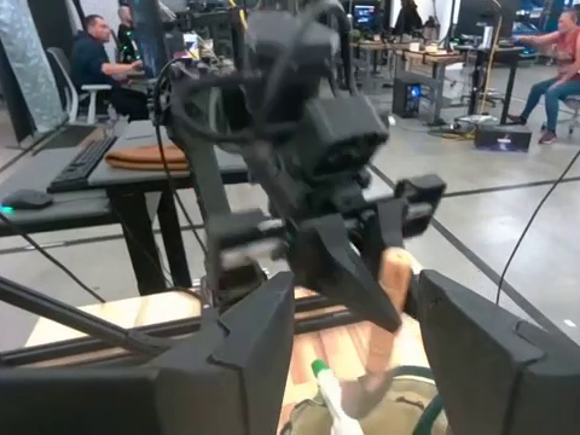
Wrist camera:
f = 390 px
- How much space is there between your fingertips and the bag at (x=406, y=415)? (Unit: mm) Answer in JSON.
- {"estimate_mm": 393}
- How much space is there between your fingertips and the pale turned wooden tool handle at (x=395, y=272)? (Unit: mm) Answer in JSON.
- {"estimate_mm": 129}
